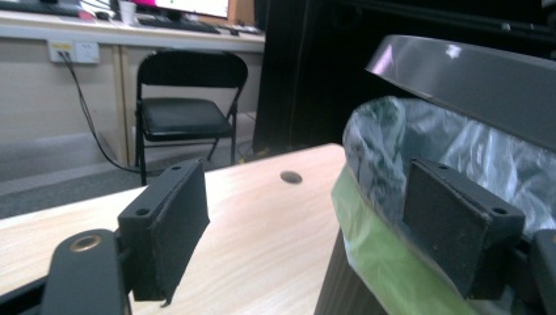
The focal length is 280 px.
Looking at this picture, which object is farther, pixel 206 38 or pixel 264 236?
pixel 206 38

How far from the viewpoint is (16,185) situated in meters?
1.335

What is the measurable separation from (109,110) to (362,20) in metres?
1.304

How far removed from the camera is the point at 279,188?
580 mm

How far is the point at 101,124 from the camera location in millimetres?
1408

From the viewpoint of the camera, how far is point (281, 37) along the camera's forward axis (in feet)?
4.585

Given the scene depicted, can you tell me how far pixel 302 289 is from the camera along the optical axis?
0.383 m

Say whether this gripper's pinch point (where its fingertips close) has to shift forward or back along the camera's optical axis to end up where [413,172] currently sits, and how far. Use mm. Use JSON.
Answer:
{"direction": "back", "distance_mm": 19}

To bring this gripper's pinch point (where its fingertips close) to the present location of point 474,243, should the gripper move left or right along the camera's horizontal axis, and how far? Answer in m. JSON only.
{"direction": "right", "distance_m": 0.036}

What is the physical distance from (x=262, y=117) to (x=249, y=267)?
126.2cm

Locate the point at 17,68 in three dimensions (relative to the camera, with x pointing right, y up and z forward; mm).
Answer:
(-1030, 348, 1118)

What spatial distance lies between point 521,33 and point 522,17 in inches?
2.20

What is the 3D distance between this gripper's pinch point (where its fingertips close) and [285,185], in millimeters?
483

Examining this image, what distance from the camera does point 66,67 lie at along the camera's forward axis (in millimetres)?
1207

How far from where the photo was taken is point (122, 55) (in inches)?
50.05

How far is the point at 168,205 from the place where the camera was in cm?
7.3

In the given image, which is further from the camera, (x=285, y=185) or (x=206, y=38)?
(x=206, y=38)

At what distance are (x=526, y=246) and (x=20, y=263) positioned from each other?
0.474m

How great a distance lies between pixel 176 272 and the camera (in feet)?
0.251

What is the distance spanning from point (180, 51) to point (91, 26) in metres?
0.484

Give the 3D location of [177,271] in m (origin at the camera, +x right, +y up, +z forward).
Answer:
(-0.027, -0.031, 0.077)

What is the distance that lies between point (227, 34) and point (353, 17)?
27.72 inches

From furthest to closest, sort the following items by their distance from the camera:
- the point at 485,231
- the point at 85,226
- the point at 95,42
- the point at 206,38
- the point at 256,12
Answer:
the point at 256,12
the point at 206,38
the point at 95,42
the point at 85,226
the point at 485,231

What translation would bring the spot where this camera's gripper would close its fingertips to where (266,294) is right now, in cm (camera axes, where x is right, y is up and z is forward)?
(-2.4, -17.2, 25.3)

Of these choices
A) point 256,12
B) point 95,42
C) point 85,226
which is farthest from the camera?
point 256,12

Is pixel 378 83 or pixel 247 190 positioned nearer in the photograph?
pixel 247 190

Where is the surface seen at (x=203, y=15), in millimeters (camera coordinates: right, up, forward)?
(-438, 843, 1680)
